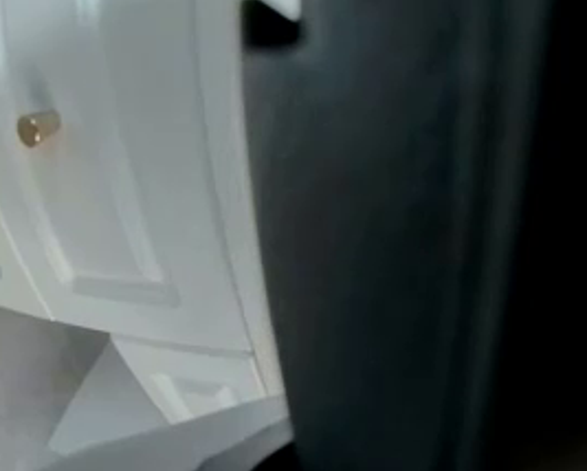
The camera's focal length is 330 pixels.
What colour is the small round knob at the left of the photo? The knob is gold.
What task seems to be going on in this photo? The camera seems to be moving close to a dark surface beside some cabinets, but the exact task isn't clear.
What's the distance from my viewpoint to the spot at pixel x=174, y=386 (metres)? 0.341
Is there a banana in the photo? No, there isn't.
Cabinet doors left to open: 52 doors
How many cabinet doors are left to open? There are 52 doors left to open.
